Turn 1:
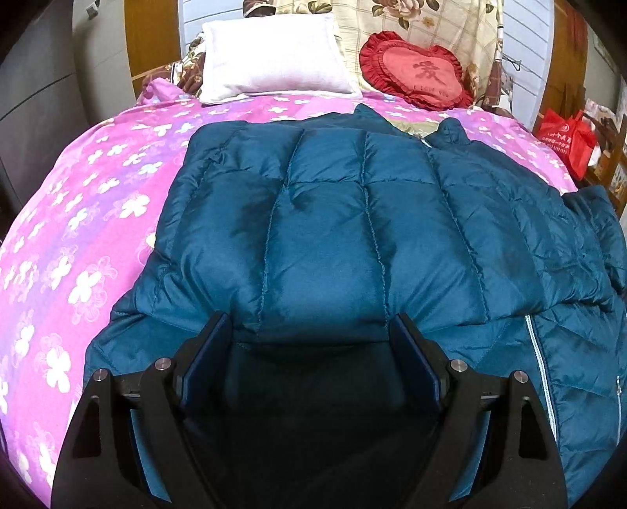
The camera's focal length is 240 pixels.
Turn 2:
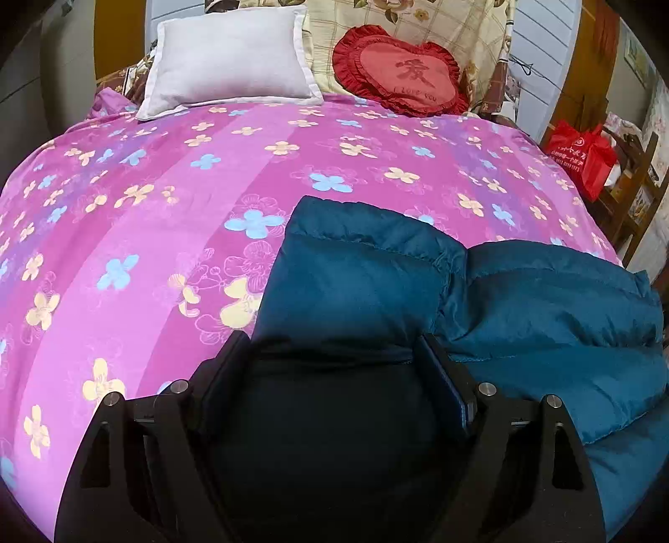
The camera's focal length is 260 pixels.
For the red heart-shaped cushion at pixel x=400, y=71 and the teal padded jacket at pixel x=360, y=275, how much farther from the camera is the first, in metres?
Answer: 0.443 m
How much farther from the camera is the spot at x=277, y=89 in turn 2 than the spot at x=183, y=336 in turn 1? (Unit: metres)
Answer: 0.360 m
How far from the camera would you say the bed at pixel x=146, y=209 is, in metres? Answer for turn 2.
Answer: 0.204 m
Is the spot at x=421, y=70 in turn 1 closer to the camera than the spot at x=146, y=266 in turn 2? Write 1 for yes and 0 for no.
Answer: 0
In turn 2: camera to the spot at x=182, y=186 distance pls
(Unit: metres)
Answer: 0.234 m
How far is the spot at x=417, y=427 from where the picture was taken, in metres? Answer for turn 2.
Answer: 0.090 m
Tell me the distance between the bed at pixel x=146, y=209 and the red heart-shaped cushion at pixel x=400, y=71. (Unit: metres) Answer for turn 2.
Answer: 0.772 m
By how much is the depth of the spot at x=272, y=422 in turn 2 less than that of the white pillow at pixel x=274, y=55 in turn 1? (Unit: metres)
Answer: 0.377 m
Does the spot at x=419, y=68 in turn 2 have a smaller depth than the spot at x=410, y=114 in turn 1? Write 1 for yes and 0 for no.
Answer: 0
